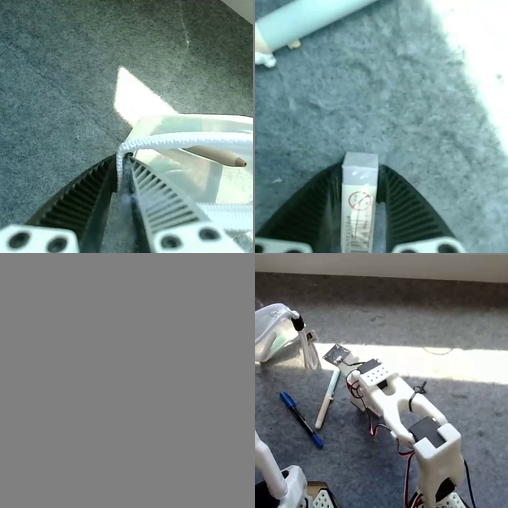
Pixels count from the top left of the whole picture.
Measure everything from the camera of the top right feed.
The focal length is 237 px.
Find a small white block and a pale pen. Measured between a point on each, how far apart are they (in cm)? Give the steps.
Small white block: at (359, 210), depth ≈ 10.9 cm
Pale pen: at (304, 15), depth ≈ 9.0 cm
Offset in the image plane ≈ 8.2 cm
Depth offset = 10.9 - 9.0 = 1.9 cm
Total distance = √(offset in the image plane² + depth offset²) = √(8.2² + 1.9²) = 8.4 cm
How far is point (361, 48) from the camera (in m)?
0.102
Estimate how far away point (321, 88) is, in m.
0.107
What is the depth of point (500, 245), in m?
0.134
